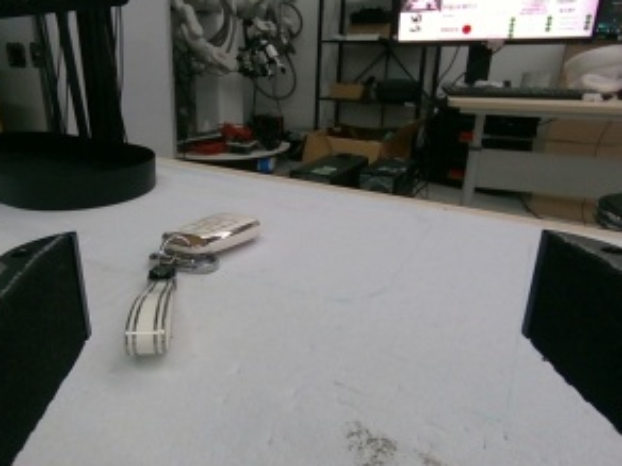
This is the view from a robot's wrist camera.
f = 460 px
| measured depth of point (x=73, y=194) | 38 centimeters |
| measured depth of point (x=99, y=228) | 35 centimeters |
| measured depth of point (x=508, y=386) | 21 centimeters |
| measured depth of point (x=618, y=32) | 151 centimeters |
| measured depth of point (x=286, y=211) | 41 centimeters |
| measured depth of point (x=269, y=9) | 316 centimeters |
